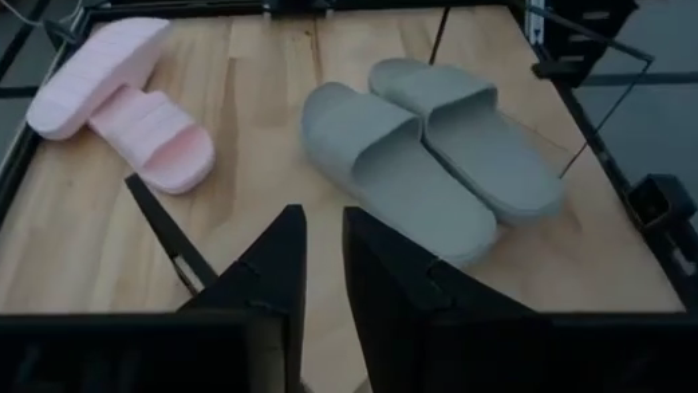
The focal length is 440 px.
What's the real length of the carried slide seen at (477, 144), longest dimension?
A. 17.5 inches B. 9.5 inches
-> B
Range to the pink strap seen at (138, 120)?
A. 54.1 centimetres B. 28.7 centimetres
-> A
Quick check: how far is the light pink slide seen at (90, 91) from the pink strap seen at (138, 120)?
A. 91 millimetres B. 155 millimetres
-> A
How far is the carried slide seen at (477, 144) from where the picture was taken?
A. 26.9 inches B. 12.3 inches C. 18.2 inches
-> C
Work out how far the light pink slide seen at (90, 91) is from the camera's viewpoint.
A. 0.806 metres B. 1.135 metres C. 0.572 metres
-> C
